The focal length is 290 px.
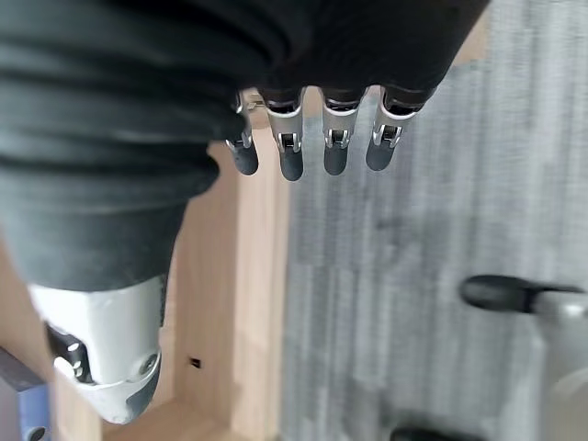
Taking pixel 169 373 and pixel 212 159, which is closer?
pixel 212 159

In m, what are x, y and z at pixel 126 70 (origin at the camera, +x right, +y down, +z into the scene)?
(-0.021, -0.023, 0.041)

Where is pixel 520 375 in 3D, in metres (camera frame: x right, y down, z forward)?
(0.426, 0.248, 0.506)

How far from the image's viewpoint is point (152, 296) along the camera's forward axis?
2.46 inches

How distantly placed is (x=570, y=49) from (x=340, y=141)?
59.2 centimetres

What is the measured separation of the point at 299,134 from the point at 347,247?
0.537 meters

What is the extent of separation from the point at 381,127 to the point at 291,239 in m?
0.607

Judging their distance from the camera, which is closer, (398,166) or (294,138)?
(294,138)

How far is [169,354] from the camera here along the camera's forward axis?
0.837 m

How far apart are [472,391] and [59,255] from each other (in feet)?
2.306

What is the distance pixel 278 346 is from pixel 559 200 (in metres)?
0.640

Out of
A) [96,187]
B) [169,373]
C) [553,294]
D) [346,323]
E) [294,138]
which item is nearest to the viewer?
[96,187]

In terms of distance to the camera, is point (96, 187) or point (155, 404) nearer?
point (96, 187)

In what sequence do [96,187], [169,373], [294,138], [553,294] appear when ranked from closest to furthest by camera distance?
[96,187] → [294,138] → [553,294] → [169,373]

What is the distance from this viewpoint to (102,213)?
0.048 m

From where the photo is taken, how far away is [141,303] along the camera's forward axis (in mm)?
60

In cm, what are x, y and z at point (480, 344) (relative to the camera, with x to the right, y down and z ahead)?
(37.4, 20.4, 53.8)

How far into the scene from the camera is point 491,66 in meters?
0.517

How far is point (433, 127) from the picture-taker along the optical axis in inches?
22.35

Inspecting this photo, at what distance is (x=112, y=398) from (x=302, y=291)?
681 mm

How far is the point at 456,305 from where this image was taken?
556mm

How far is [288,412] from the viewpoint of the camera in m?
0.758

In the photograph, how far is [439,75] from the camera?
0.261 ft
